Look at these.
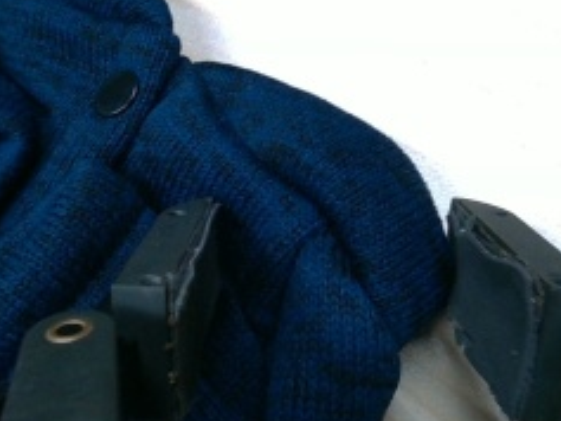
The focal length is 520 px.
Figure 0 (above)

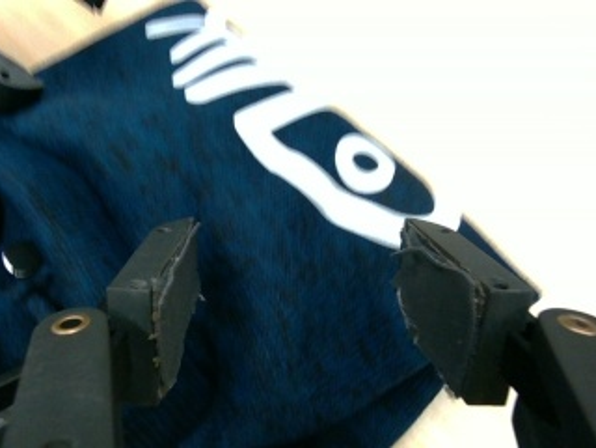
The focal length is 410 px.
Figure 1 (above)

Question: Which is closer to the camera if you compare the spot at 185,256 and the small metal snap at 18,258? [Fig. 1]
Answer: spot at 185,256

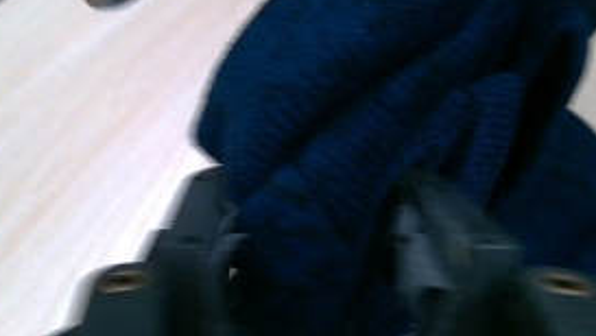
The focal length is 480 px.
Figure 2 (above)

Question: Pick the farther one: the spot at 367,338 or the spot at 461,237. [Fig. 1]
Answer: spot at 367,338

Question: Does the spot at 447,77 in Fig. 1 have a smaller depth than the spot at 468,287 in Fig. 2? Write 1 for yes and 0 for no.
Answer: 0

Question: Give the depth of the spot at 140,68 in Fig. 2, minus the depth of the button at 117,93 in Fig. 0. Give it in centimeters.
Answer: 23.5

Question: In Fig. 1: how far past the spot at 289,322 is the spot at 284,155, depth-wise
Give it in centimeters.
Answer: 2.5

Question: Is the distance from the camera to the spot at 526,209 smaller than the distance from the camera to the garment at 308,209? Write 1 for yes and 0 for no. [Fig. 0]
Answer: 0

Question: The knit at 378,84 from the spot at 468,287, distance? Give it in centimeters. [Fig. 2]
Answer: 3.8

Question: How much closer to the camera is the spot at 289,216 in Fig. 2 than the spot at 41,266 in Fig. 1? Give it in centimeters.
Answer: 4.0

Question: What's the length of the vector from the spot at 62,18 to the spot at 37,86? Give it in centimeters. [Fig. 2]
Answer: 7.4

